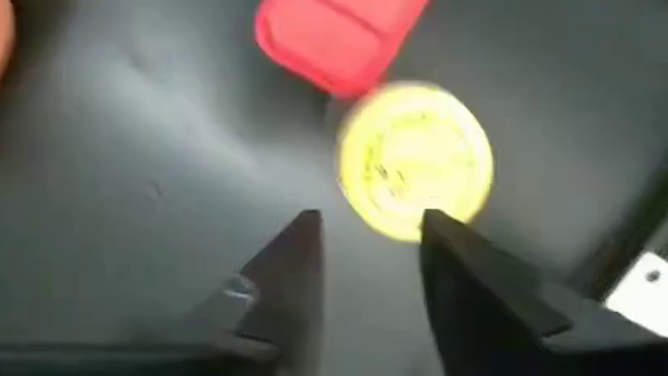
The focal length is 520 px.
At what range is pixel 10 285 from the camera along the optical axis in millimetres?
286

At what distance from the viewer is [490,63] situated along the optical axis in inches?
10.37

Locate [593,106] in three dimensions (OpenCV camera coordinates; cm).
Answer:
(13.6, -4.3, 27.0)

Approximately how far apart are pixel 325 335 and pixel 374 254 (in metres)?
0.054

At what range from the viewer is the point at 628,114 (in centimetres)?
27.1

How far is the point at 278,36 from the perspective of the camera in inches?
7.17

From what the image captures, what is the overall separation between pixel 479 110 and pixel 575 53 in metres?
0.057

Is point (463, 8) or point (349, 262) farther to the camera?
point (349, 262)

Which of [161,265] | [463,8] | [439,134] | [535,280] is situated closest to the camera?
[535,280]

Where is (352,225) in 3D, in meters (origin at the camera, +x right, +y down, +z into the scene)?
(0.010, 0.020, 0.282)

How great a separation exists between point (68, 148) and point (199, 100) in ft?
0.242

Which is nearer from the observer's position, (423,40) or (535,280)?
(535,280)

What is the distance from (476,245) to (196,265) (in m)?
0.224

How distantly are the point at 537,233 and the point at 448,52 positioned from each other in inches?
4.33

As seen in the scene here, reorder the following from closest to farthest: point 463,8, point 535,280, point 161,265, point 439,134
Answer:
point 535,280 → point 439,134 → point 463,8 → point 161,265

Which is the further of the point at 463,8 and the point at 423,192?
the point at 463,8

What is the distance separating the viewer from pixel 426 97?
16.6cm

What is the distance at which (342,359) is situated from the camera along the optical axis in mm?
302

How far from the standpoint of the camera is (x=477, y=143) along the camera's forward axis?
168 millimetres

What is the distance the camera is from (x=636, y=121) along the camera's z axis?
27.2 cm

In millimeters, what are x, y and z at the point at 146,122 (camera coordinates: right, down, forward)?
(-96, -34, 266)

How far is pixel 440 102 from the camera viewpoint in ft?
0.545

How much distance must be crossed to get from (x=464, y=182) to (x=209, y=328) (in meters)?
0.125
